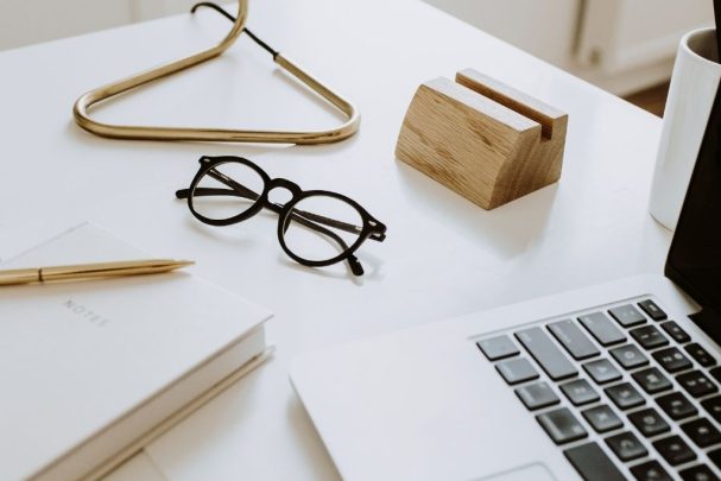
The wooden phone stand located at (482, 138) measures 11.1 cm across.
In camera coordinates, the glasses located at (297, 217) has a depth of 84.3 cm.
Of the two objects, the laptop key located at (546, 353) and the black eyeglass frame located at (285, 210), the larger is the black eyeglass frame.
